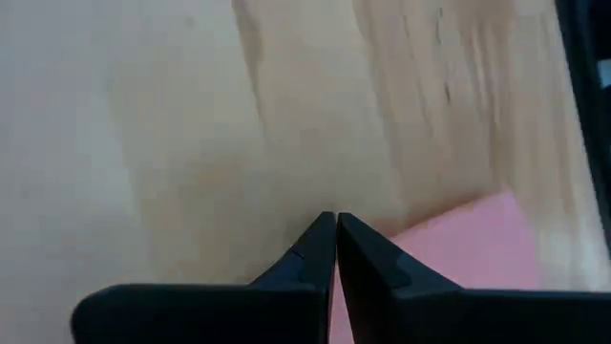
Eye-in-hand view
State how much farther from the camera the surface at (592, 289) is than the surface at (223, 281).
0.04m

distance the surface at (218, 128) and the surface at (179, 188)
0.02m

Find the distance between the surface at (218, 128) and the camera.
0.10m

Work out how far the surface at (179, 188) is from the camera's viewpoint.
0.10m

what's the real distance the surface at (280, 104) to the surface at (223, 281)
0.06m

